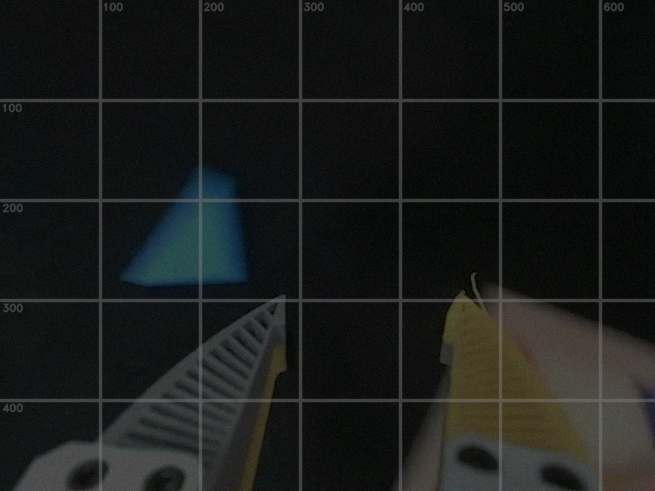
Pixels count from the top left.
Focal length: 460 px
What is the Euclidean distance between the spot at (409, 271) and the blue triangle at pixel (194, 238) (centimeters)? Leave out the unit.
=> 7.2
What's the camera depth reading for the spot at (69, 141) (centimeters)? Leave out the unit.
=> 14.4
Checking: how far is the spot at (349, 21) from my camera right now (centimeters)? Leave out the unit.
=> 13.9
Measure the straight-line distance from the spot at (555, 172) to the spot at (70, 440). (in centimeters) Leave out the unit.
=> 19.1
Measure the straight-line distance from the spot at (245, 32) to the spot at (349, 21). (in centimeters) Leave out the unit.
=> 3.1
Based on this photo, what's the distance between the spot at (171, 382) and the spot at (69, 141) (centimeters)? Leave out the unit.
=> 9.2
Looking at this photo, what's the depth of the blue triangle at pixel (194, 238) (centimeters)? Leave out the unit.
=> 15.2
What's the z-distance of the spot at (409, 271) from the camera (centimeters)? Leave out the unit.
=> 15.6
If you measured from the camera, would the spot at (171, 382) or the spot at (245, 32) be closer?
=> spot at (171, 382)
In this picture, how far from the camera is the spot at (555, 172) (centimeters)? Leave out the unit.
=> 15.3
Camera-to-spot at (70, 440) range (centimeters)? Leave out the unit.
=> 16.7
